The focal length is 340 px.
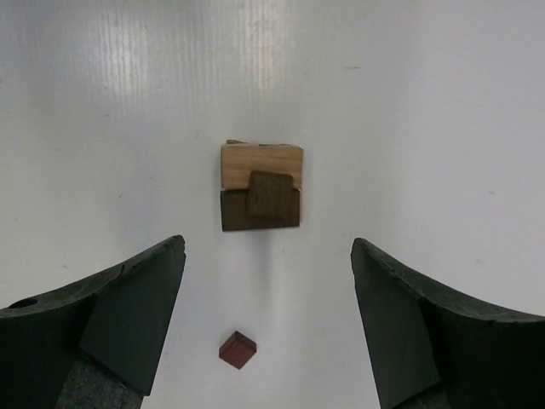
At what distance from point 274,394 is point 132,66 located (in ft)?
1.239

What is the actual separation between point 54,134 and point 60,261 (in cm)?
11.9

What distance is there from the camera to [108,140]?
0.293 meters

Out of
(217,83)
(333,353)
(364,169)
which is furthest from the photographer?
(333,353)

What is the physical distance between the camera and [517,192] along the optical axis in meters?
0.369

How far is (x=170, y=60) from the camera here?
283 millimetres

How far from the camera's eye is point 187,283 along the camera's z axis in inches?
13.37

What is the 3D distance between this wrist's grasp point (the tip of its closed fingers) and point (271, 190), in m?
0.098

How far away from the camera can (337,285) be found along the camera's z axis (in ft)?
1.201

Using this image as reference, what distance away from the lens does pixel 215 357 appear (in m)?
0.367

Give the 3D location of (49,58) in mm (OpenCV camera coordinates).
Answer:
(-187, -117, 270)

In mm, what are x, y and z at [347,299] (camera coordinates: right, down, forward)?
(76, 108, 373)

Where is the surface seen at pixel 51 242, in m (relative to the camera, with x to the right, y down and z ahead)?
(-0.212, 0.037, 0.309)

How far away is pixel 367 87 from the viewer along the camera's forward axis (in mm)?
314

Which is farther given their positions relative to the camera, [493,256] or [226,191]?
[493,256]

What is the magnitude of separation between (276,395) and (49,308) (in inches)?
15.22

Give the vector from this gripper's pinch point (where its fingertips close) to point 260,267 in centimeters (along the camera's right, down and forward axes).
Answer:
(-1.5, 4.8, 19.8)

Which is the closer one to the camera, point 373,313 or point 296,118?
point 373,313

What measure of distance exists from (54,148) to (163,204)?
0.102 m

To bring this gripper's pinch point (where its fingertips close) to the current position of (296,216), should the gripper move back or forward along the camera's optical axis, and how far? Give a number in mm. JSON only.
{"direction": "forward", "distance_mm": 109}

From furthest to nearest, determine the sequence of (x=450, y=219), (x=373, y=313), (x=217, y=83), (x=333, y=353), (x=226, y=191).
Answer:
(x=333, y=353) > (x=450, y=219) > (x=217, y=83) > (x=226, y=191) > (x=373, y=313)

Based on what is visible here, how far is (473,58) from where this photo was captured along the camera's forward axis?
32.2 centimetres

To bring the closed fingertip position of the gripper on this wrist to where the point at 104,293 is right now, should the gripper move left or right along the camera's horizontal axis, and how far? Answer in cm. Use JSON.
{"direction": "left", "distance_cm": 3.9}

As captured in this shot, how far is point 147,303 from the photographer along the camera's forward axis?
109 millimetres

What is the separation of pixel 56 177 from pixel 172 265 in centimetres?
22.9

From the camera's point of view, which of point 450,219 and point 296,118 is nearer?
point 296,118

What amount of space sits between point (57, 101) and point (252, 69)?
0.167 meters
